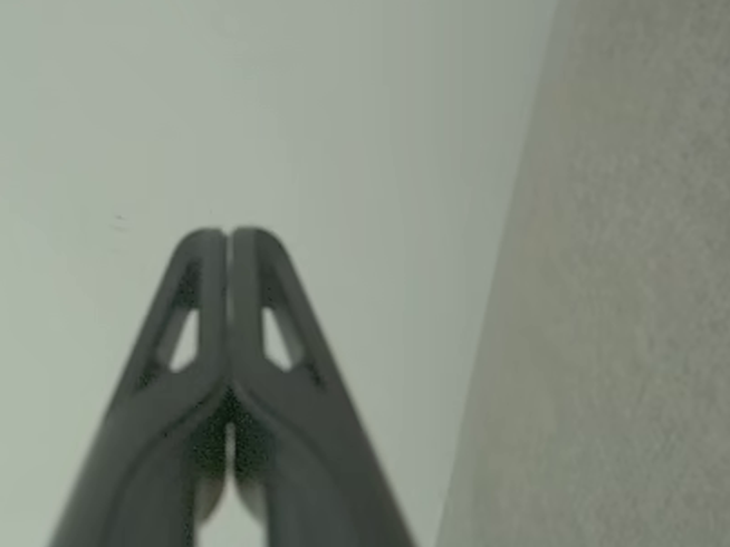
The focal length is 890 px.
Are the camera and the surface at (x=663, y=504) separated by more than 0.62 m?
[a] Yes
[b] No
-> b
Who's closer to the camera, the surface at (x=64, y=395) or the surface at (x=287, y=82)?
[a] the surface at (x=287, y=82)
[b] the surface at (x=64, y=395)
-> a
Of the surface at (x=268, y=194) and the surface at (x=399, y=433), which one is farther from the camera?
[a] the surface at (x=268, y=194)
[b] the surface at (x=399, y=433)
-> b
